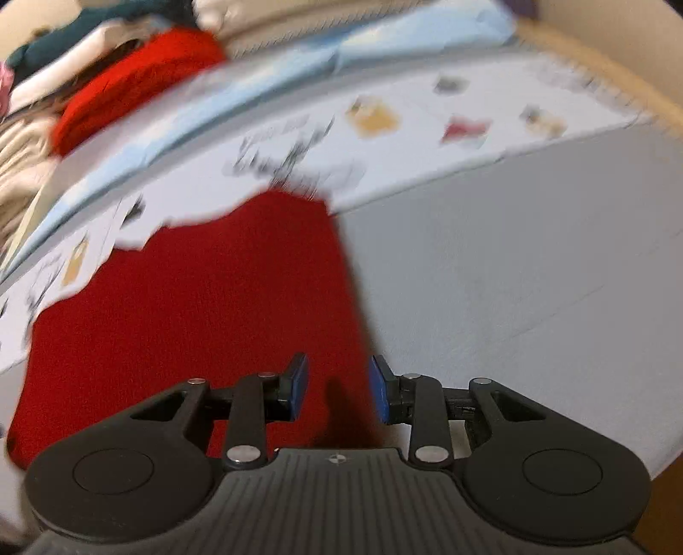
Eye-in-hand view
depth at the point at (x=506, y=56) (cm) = 52.9
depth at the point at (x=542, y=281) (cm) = 24.0
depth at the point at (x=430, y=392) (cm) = 8.7
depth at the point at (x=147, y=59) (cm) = 56.5
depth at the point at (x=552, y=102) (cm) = 39.2
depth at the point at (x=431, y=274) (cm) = 27.3
